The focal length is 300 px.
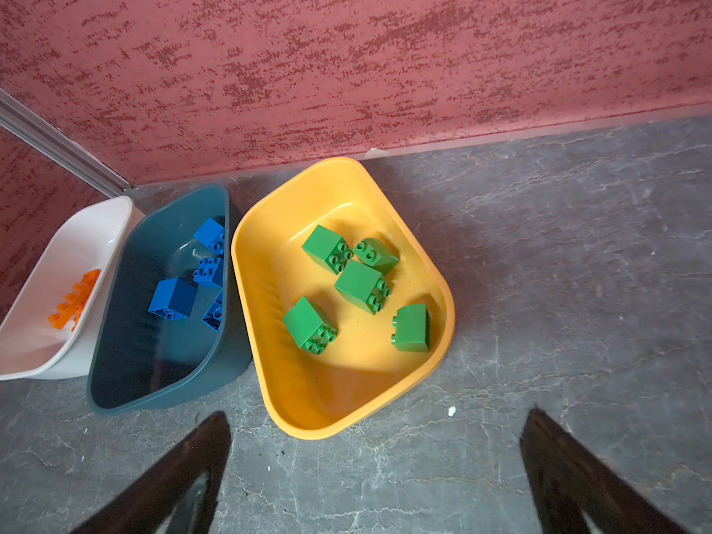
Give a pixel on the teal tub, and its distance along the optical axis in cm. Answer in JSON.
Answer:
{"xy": [157, 370], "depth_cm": 37.2}

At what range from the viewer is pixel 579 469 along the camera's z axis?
2.60 inches

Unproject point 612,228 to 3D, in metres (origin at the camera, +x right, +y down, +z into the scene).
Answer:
(0.231, -0.032, 0.256)

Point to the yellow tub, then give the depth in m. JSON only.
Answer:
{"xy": [319, 397], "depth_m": 0.283}

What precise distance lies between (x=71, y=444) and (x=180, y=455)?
1.458 feet

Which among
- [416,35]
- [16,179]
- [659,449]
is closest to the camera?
[659,449]

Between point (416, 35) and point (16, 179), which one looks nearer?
point (416, 35)

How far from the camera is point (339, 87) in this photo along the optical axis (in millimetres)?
362

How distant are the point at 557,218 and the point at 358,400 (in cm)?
24.6

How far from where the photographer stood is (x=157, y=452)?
0.330m

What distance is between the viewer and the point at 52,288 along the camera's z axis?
0.476 metres

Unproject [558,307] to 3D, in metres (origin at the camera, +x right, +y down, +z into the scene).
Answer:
(0.172, 0.032, 0.246)

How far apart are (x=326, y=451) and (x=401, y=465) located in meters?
0.067

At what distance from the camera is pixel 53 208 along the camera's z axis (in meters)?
0.578

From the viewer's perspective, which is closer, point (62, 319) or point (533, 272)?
point (533, 272)

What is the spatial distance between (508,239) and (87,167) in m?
0.752

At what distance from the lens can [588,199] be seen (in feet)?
0.900

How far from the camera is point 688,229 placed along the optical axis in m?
0.234

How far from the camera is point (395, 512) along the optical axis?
0.753 ft
